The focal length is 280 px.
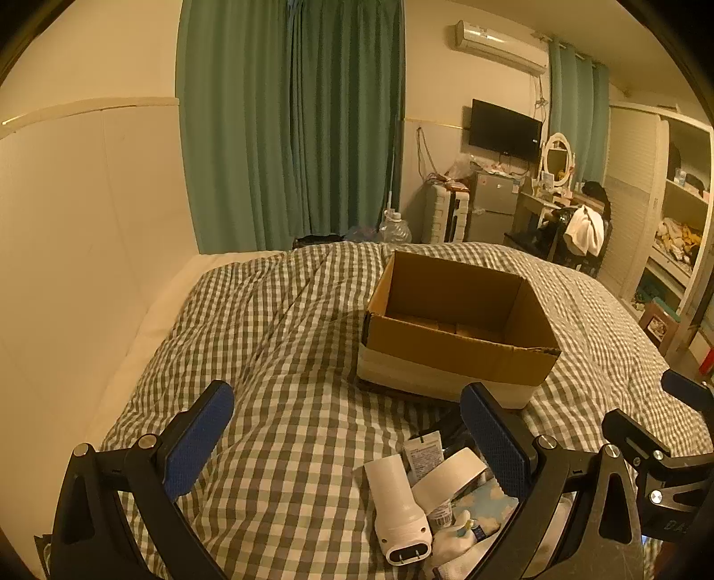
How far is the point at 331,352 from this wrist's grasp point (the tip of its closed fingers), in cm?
22.3

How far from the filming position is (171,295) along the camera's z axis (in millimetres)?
643

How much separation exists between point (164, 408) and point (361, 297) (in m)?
0.399

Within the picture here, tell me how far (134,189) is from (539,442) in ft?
2.579

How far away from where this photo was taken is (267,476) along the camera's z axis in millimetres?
191

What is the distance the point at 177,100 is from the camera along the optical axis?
0.557 m

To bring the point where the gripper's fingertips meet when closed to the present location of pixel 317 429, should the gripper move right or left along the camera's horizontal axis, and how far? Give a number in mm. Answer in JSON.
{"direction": "left", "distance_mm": 26}

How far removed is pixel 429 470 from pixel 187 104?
3.848ft

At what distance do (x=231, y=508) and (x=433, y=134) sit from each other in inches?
100.12

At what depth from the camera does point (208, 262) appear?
31.97 inches

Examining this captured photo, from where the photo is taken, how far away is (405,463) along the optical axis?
215 millimetres

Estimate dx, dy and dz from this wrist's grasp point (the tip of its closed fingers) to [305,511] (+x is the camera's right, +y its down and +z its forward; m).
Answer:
(-0.031, 0.124, 0.038)

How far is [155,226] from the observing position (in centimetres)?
60.1

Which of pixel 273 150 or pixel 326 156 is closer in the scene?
pixel 273 150

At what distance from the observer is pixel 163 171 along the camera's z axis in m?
0.592

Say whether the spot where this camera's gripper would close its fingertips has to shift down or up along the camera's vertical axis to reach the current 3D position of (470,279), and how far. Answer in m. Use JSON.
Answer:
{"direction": "up", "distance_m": 0.076}

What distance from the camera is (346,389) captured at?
11.78 inches

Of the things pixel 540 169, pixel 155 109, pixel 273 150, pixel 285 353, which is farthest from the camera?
pixel 540 169

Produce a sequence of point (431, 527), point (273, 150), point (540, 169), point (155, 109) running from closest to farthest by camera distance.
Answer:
point (431, 527)
point (155, 109)
point (273, 150)
point (540, 169)

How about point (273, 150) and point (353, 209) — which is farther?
point (353, 209)

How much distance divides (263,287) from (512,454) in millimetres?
519

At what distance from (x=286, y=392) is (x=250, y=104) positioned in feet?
5.015

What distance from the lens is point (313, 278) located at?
20.47 inches

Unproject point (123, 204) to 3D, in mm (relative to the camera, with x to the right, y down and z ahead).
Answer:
(-519, -237, 455)

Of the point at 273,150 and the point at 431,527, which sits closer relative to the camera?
the point at 431,527

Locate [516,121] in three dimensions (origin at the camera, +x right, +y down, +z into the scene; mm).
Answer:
(1506, -1626, 1667)

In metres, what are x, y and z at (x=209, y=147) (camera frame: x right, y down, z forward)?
(-0.569, -0.664, 0.908)
